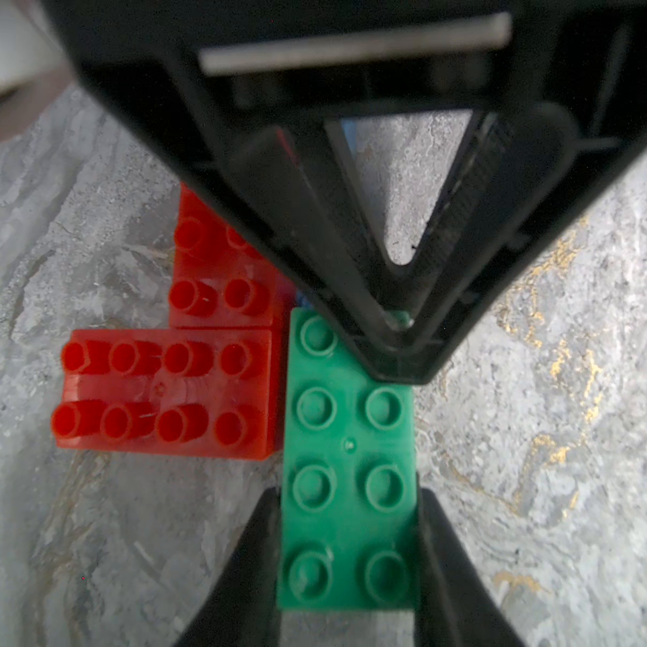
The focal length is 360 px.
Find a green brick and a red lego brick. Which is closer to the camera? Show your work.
Green brick: at (348, 481), depth ≈ 8.4 cm
Red lego brick: at (161, 392), depth ≈ 10.8 cm
Comparison: 8.4 < 10.8
Closer: green brick
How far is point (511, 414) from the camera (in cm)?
11.7
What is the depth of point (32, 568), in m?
0.136
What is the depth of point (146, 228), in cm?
15.1
